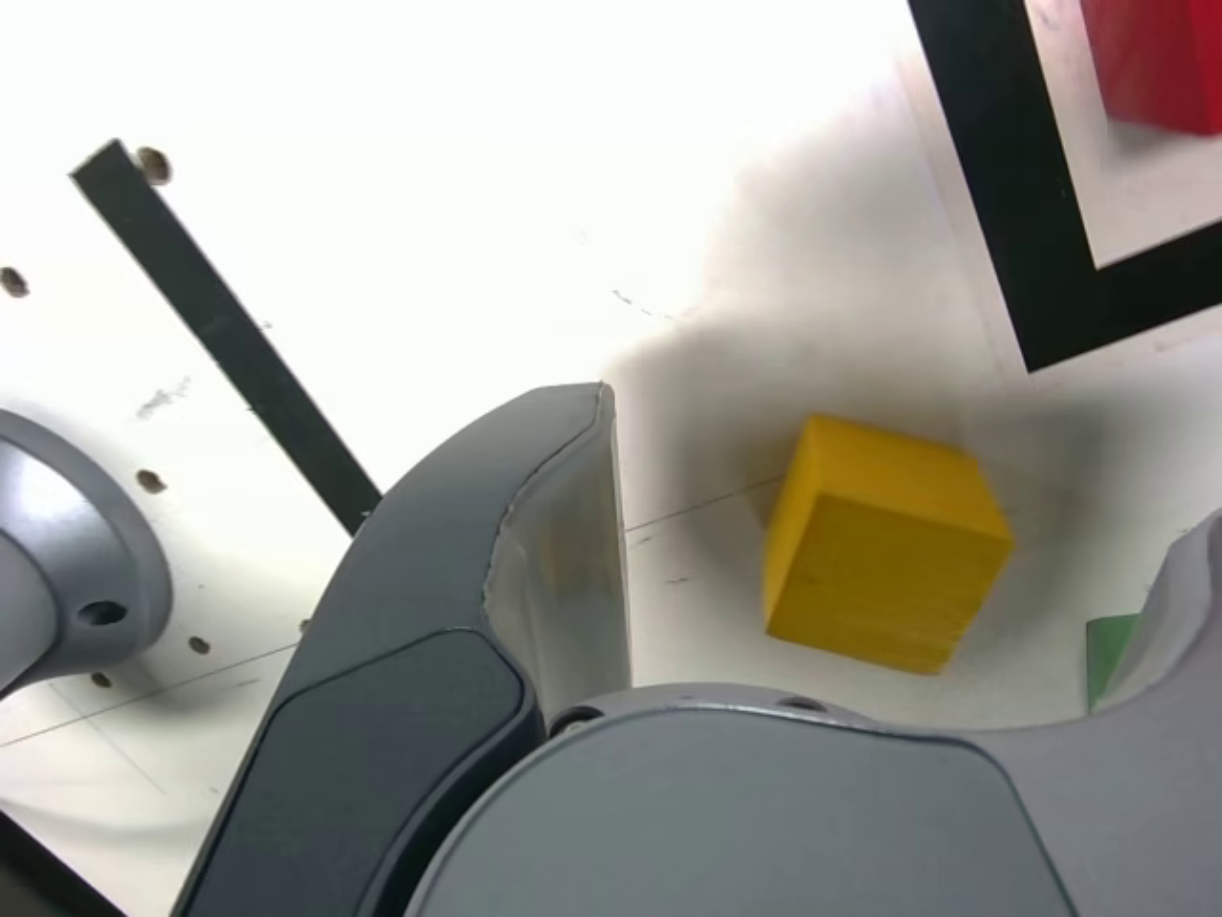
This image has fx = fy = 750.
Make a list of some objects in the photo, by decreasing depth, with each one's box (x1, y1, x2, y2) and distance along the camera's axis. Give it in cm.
- green block: [1086, 615, 1138, 711]; 19.9 cm
- yellow cube: [764, 416, 1012, 674]; 15.2 cm

